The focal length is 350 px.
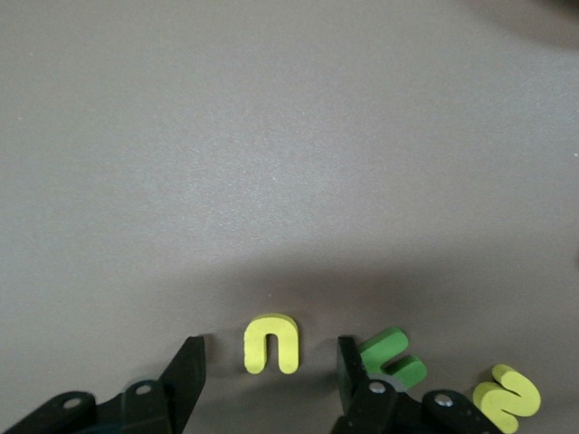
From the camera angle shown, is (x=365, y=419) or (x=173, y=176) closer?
(x=365, y=419)

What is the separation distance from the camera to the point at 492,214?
0.508ft

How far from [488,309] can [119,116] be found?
0.189 m

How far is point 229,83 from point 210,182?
0.151 feet

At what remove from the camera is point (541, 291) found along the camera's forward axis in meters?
0.153

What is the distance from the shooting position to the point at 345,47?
0.520 feet

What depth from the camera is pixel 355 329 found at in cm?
15.6

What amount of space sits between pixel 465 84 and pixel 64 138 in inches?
7.31

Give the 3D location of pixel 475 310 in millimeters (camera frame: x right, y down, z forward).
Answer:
(81, 40, 154)

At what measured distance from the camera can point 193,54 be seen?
161mm

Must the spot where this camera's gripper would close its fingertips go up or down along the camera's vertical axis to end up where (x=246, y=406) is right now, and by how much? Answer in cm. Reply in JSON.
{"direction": "down", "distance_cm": 2.1}

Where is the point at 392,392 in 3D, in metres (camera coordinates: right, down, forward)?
(0.032, 0.055, 0.110)

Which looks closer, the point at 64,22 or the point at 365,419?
the point at 365,419

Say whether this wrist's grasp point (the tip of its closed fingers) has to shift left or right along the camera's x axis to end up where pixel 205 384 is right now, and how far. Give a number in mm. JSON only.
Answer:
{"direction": "left", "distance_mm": 29}

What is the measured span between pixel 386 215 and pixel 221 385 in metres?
0.106

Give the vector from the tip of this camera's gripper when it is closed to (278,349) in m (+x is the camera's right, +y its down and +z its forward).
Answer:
(0.004, -0.005, -0.008)

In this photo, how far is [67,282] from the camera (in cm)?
16.0

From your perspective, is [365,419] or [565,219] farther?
[565,219]

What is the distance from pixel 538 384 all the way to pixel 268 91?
177mm

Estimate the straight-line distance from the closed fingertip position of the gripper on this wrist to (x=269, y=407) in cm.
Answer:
2.3

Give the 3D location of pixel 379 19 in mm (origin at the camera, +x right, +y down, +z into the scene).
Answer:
(40, -92, 158)

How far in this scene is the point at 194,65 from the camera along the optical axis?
161mm

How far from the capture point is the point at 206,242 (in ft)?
0.520

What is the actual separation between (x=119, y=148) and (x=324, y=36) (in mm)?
107

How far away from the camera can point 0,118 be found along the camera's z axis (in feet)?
0.537
